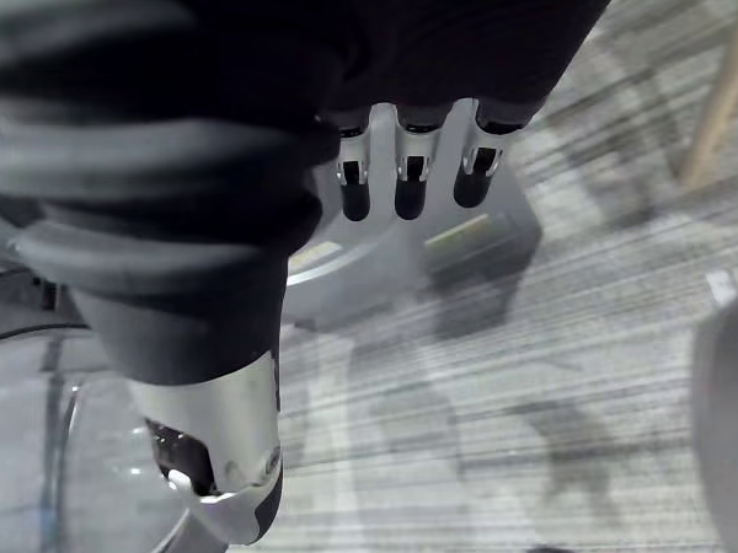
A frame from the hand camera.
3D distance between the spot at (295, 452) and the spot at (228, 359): 789 mm
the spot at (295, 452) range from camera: 759 mm
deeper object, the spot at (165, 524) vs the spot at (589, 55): The spot at (589, 55)
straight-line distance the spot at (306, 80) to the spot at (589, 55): 736 mm
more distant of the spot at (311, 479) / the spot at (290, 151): The spot at (311, 479)
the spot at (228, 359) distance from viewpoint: 65 mm
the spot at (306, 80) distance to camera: 48 mm
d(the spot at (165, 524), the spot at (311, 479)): 347 mm
